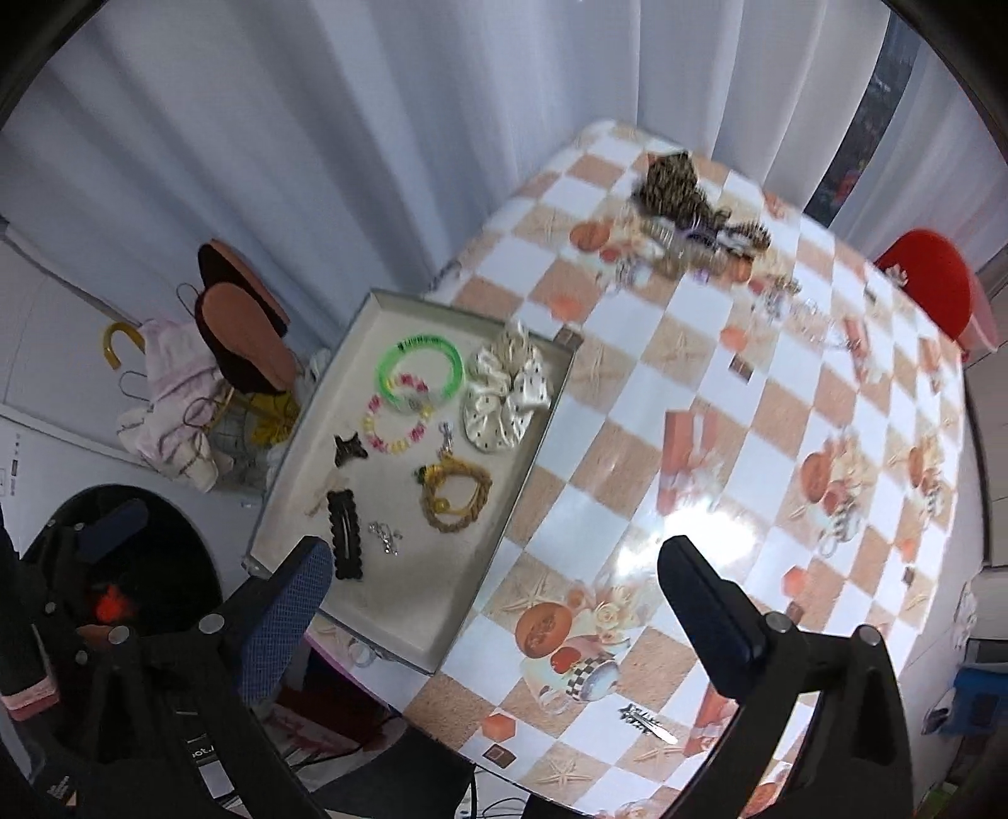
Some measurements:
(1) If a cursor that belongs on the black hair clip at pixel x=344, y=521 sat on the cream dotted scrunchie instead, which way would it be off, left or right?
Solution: right
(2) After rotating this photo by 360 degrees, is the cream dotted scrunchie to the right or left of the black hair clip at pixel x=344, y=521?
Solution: right
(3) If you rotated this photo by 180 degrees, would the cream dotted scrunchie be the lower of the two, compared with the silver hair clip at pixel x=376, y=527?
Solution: yes
